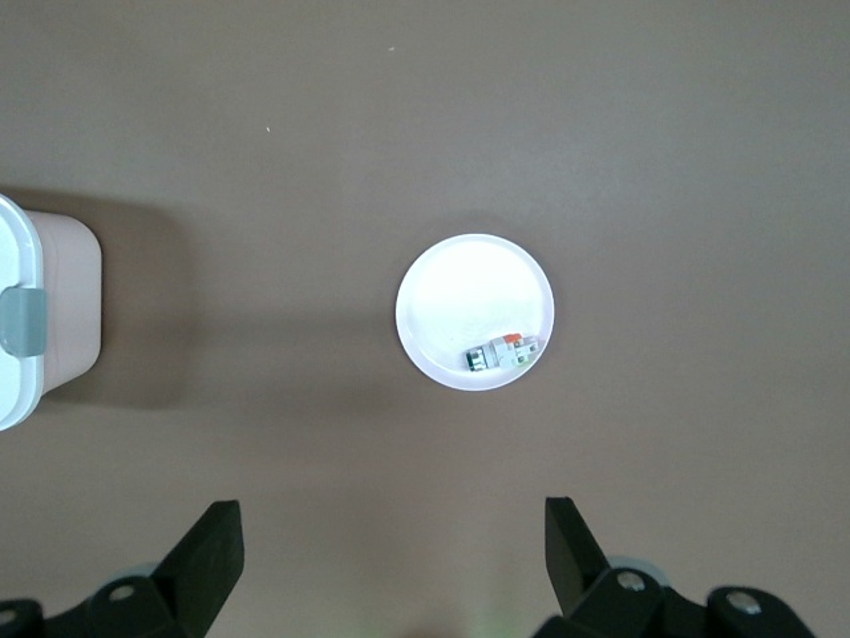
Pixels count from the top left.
Query: I need the width of the white plate @ (473,291).
Result: 0.185 metres.
